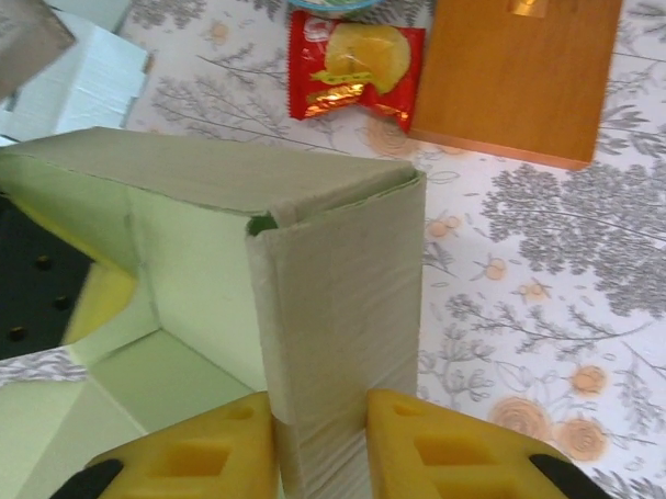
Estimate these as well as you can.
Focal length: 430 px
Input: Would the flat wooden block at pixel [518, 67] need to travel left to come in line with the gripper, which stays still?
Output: Yes.
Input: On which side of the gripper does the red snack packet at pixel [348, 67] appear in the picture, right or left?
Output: Right.
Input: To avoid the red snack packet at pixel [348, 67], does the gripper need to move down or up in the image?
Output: Down.
